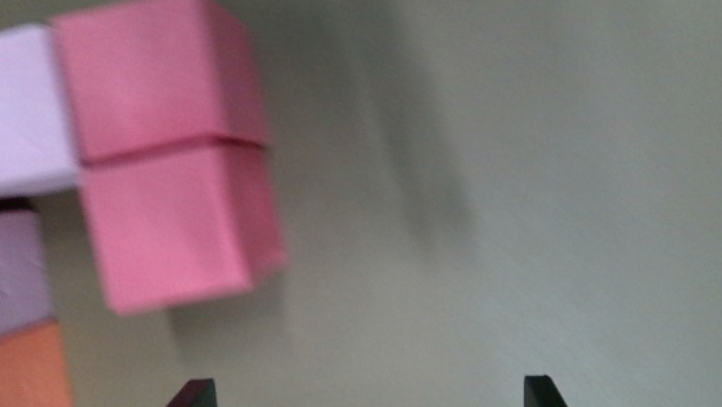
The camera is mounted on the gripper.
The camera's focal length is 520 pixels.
In the gripper's forward direction, the gap from the tips to the red block @ x=182, y=221 measures 50 millimeters.
In the gripper's forward direction, the gap from the tips to the placed pink foam cube @ x=158, y=64 measures 55 millimeters.
As shown by the wrist cam, the gripper reaches the red block @ x=182, y=221 in aim by moving up.
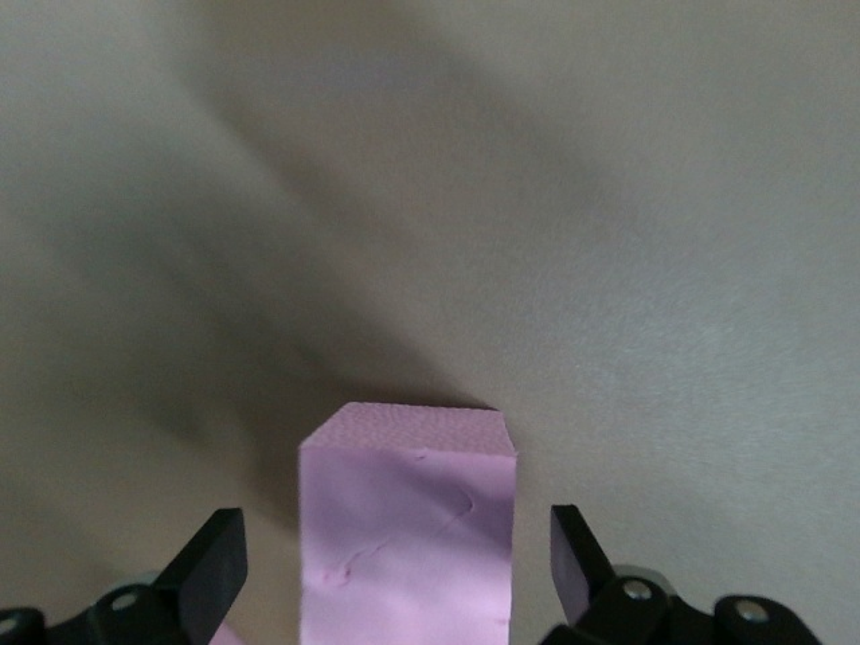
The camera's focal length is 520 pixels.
As shown by the wrist cam, the gripper reaches the placed pink foam cube @ x=407, y=487 in aim by moving up.
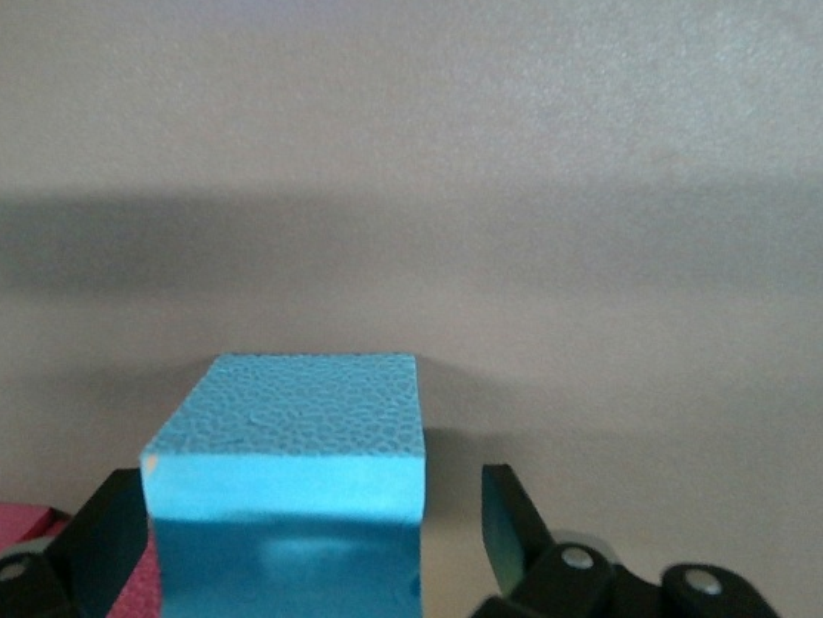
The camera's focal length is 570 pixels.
As shown by the wrist cam, the gripper reaches the blue block @ x=285, y=470 in aim by moving up.
